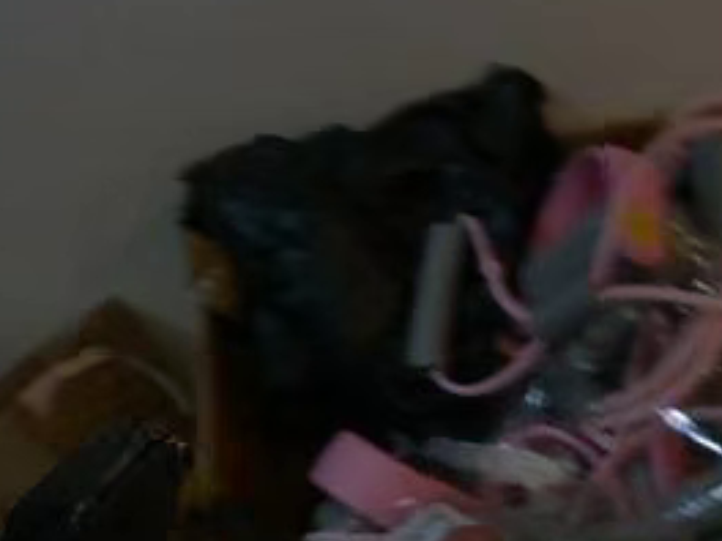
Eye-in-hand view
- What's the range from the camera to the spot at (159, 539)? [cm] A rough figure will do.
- Looks like 10 centimeters.
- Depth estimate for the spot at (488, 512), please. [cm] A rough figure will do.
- Estimated at 63 centimeters.
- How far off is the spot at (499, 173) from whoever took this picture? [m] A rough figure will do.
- Depth: 0.76 meters.
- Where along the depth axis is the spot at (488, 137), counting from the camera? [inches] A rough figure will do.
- Looks like 31 inches.
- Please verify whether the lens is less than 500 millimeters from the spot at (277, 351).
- no
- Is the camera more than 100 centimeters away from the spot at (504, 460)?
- no
